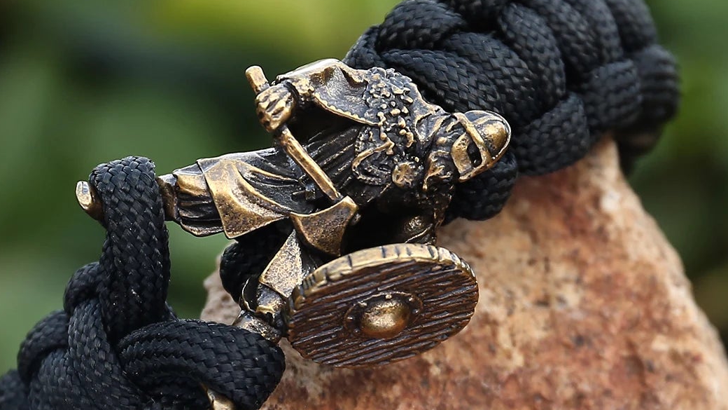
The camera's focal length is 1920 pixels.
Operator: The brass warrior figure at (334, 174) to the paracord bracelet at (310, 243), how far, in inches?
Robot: approx 0.2 inches
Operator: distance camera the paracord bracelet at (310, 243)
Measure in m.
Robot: Depth: 0.141 meters.
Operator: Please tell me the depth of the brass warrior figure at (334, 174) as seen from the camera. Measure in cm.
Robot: It's roughly 14.2 centimeters from the lens.
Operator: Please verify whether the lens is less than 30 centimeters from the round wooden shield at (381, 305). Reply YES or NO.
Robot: YES
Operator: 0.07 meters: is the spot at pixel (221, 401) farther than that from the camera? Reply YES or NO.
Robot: YES
